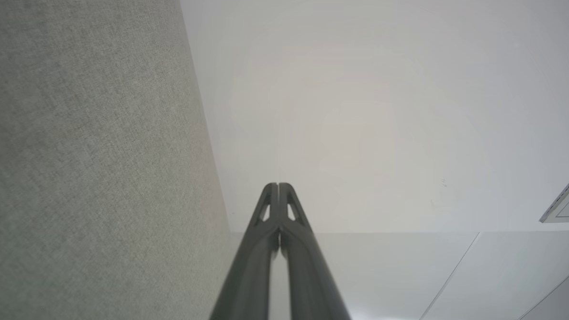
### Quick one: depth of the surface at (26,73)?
Close to 112 millimeters.

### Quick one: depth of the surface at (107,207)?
Close to 170 millimeters.

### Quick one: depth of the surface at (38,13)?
Close to 116 millimeters.

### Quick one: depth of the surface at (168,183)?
Close to 251 millimeters.

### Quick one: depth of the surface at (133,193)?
Close to 196 millimeters.

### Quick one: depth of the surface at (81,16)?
Close to 145 millimeters.

